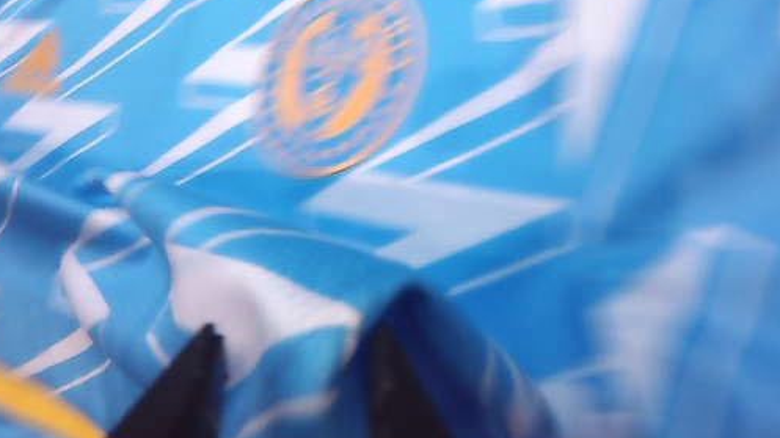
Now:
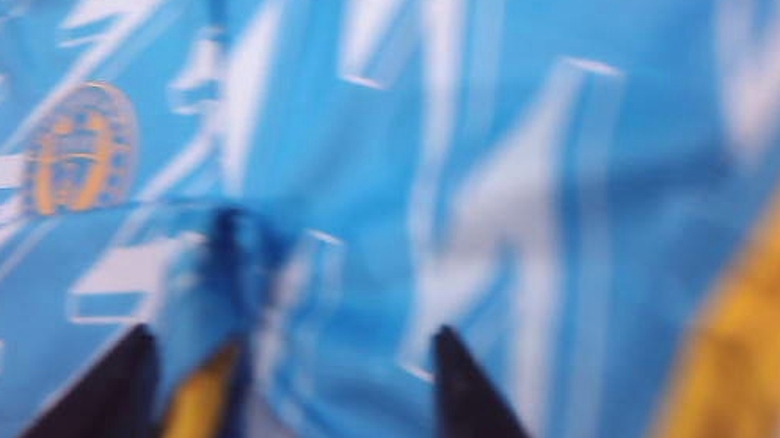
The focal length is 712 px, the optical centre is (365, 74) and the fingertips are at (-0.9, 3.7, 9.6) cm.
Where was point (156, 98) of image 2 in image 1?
[460, 12]
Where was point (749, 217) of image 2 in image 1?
out of view
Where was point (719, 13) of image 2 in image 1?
out of view
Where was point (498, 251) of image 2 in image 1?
out of view
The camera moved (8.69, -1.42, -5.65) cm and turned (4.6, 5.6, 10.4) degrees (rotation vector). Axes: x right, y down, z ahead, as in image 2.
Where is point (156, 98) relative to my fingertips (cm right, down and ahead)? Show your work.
In image 1: (460, 12)
Lens distortion: small
Corrected for the turn = (460, 12) rotated by (-4.6, -5.6, -10.4) degrees = (383, 60)
Shift in x = 383 - 156 = 227 px
Pixels from centre = 383 - 365 = 18 px
Depth = (focal length · move right - pixels from centre · move ahead) / shift = (712 · 8.69 - 18 · (-5.65)) / 227 = (6187.28 - (-101.7)) / 227 = 6288.98 / 227 = 27.7 cm
Right of the camera = (x - centre x) · depth / focal length = (156 - 365) · 27.7 / 712 = -8.1 cm
Down from the camera = (y - centre y) · depth / focal length = (98 - 74) · 27.7 / 712 = 0.9 cm
Offset = (right, down, depth) - fingertips = (-8.1, 0.9, 27.7) - (-0.9, 3.7, 9.6) = (-7.2, -2.8, 18.1) cm
Between the fingers? no
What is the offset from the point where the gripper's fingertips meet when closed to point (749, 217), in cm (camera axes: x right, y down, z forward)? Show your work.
In image 1: out of view, so can't triangulate
Depth ≈ 16.9 cm
Right of the camera = (x - centre x) · depth / focal length = (749 - 365) · 16.9 / 712 = 9.1 cm
Down from the camera = (y - centre y) · depth / focal length = (217 - 74) · 16.9 / 712 = 3.4 cm
Offset = (right, down, depth) - fingertips = (9.1, 3.4, 16.9) - (-0.9, 3.7, 9.6) = (10.0, -0.3, 7.3) cm
Between the fingers? no
